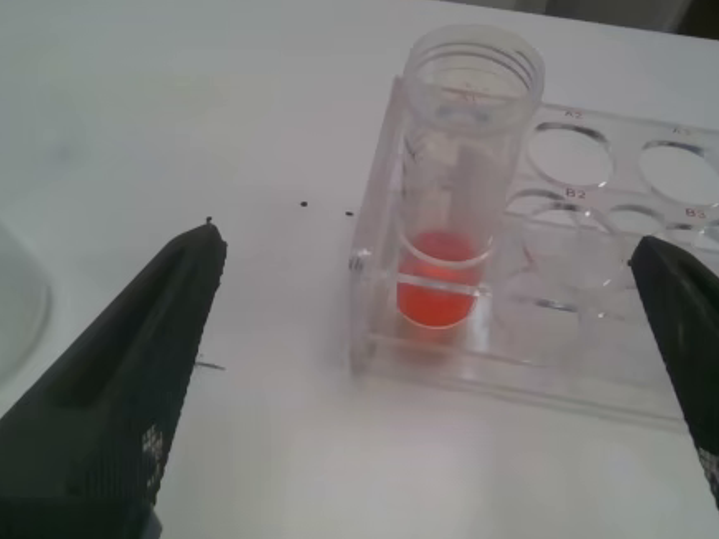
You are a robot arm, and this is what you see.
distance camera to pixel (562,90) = 28.8 cm
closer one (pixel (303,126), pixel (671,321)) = pixel (671,321)
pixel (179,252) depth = 10.7 cm
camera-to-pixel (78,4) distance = 32.0 cm
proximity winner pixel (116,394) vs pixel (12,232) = pixel (116,394)
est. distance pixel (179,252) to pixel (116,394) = 3.5 cm
